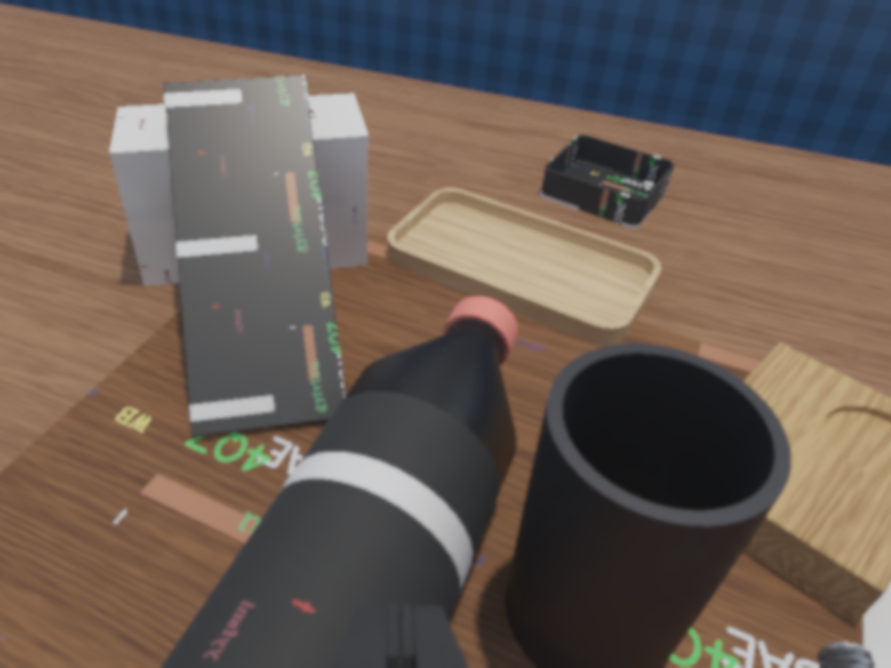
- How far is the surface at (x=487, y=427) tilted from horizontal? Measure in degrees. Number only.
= 47
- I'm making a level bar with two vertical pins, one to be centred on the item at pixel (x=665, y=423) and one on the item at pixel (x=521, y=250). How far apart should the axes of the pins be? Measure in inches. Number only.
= 8.0
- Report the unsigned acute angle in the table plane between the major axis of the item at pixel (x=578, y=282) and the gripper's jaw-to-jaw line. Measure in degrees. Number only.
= 33
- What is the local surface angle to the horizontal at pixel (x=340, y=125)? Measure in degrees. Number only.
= 0
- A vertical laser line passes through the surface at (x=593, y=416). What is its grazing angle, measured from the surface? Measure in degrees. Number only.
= 1
